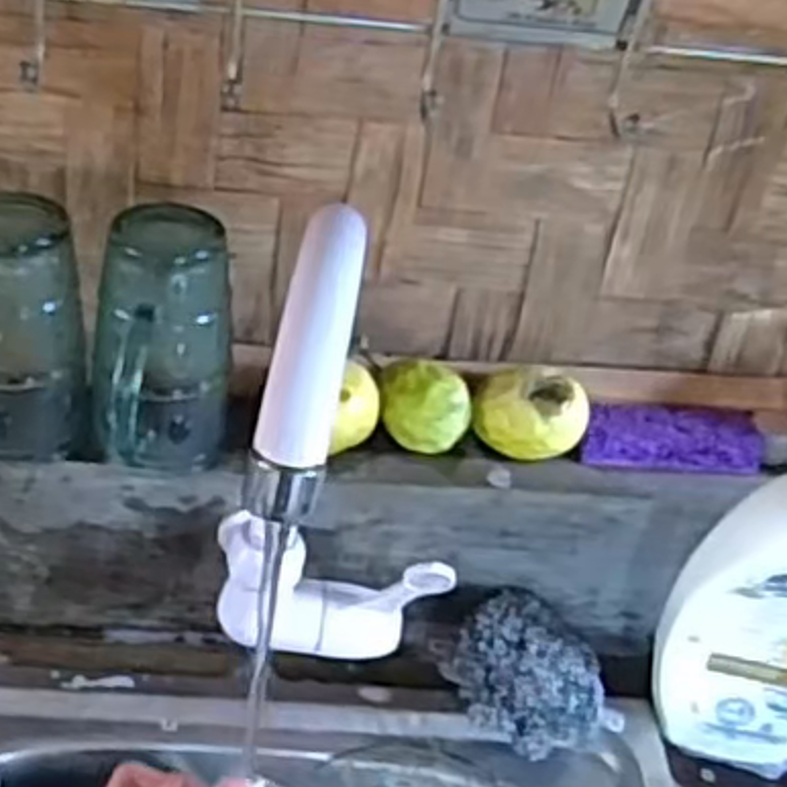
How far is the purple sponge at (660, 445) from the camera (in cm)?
66.8
